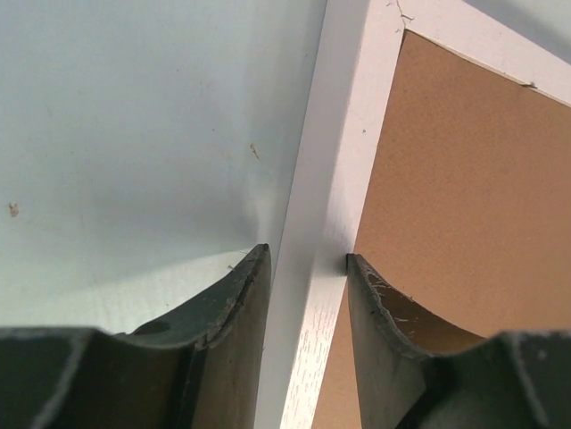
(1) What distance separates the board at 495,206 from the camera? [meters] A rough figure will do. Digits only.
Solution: 0.22
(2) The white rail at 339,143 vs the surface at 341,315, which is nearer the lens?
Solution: white rail at 339,143
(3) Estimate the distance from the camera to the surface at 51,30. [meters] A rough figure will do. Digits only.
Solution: 0.10
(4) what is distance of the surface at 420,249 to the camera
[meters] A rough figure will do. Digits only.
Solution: 0.19
